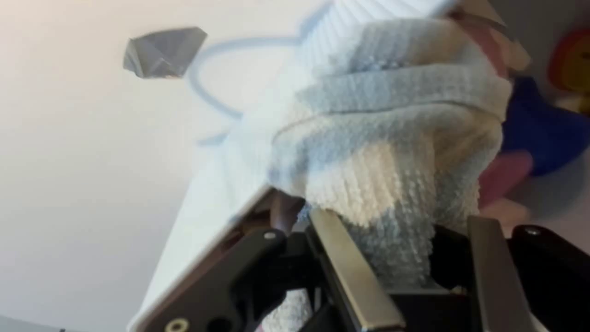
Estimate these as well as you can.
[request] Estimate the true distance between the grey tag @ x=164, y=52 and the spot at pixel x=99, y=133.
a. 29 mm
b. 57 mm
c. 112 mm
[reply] c. 112 mm
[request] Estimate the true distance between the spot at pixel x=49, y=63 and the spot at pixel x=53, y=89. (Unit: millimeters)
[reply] 24 mm.
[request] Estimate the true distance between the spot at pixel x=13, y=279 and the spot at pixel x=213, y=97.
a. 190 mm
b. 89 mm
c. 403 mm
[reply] c. 403 mm
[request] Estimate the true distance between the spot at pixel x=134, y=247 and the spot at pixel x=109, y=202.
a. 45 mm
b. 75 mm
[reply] b. 75 mm
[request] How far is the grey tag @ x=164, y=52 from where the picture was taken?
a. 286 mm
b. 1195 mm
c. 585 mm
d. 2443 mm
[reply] a. 286 mm
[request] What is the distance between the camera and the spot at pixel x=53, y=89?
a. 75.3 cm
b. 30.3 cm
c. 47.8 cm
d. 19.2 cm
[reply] b. 30.3 cm
